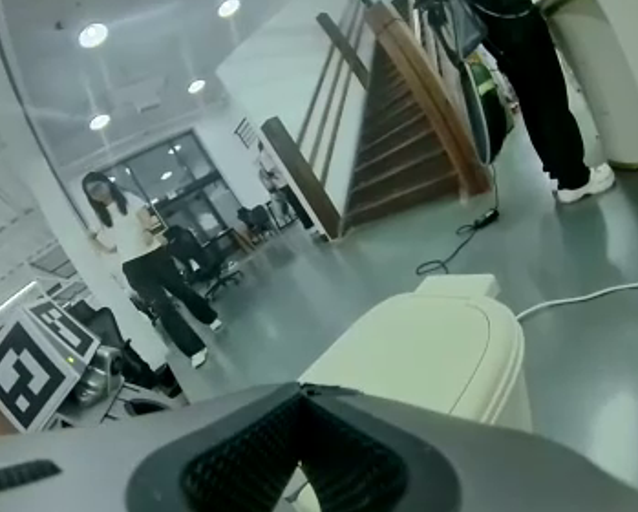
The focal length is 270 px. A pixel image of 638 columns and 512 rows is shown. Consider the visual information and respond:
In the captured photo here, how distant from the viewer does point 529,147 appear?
5.593ft

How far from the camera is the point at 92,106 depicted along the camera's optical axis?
4.383 metres

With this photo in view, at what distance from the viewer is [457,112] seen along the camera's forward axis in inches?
55.46

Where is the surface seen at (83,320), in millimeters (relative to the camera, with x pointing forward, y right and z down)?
(1581, -1698, 488)

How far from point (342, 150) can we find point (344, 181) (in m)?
0.401

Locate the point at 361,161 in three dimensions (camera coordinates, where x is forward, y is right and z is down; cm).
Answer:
(296.4, 47.7, -104.9)

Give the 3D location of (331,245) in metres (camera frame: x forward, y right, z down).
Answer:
(2.678, 0.126, -0.098)

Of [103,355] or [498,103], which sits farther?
[498,103]

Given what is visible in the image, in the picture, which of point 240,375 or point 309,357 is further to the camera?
point 240,375

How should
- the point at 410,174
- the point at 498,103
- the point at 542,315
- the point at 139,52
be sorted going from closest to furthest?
the point at 542,315 < the point at 498,103 < the point at 410,174 < the point at 139,52

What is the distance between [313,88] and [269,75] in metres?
0.570

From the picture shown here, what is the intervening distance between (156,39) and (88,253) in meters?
4.904

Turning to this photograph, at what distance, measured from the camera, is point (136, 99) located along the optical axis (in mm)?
5106

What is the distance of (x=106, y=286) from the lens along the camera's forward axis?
2127 mm

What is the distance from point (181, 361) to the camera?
6.904 ft

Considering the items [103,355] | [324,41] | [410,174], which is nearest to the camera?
[103,355]

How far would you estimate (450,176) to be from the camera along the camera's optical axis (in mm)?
1826

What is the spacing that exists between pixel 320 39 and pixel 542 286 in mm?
4082

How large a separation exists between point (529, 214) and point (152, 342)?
3002mm

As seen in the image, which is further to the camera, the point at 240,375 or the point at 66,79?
the point at 66,79

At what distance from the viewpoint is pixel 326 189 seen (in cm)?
271.6

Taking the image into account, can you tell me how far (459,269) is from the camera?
1.080 metres

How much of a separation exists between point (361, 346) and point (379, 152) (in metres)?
2.794
